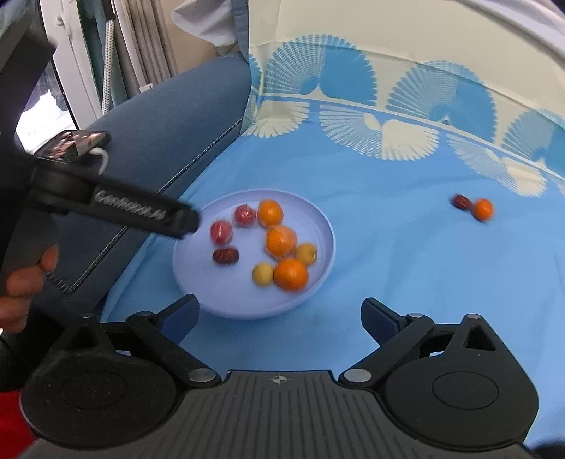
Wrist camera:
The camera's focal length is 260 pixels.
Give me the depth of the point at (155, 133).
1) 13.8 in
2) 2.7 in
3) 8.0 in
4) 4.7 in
1
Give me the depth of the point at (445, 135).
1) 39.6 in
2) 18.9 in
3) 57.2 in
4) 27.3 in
2
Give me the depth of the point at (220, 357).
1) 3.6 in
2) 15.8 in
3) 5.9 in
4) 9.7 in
4
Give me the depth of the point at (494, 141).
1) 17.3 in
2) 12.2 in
1
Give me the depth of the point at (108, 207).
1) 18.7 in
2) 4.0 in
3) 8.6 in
2
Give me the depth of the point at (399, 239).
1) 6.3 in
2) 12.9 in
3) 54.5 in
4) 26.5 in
2
